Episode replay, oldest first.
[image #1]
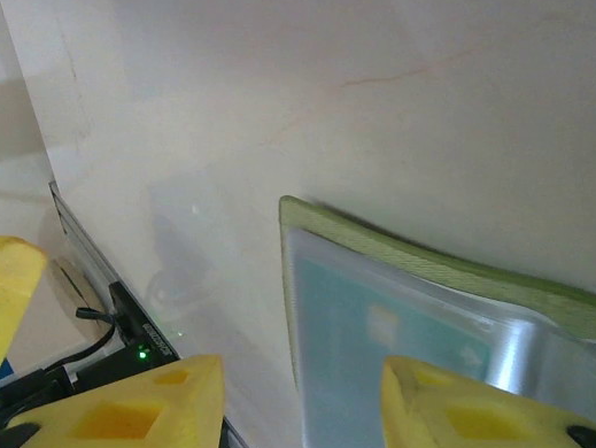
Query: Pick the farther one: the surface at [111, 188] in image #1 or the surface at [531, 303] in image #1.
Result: The surface at [111, 188] in image #1.
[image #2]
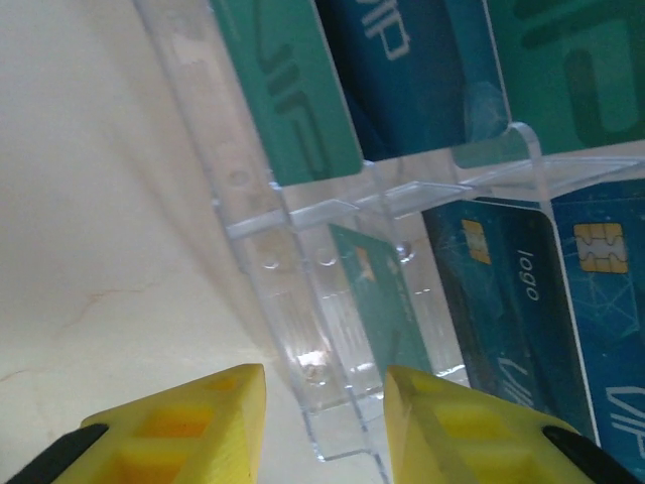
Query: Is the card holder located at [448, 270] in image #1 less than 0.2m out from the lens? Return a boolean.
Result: True
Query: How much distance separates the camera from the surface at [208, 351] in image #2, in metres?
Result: Around 0.180m.
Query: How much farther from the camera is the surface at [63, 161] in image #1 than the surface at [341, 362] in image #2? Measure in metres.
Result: 0.262m.
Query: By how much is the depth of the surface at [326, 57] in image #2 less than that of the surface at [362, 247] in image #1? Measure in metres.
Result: 0.024m.
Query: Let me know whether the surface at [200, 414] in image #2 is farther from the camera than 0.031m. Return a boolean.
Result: True
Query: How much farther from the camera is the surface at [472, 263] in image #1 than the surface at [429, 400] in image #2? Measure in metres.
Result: 0.026m.
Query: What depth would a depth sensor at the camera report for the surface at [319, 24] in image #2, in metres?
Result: Around 0.092m.
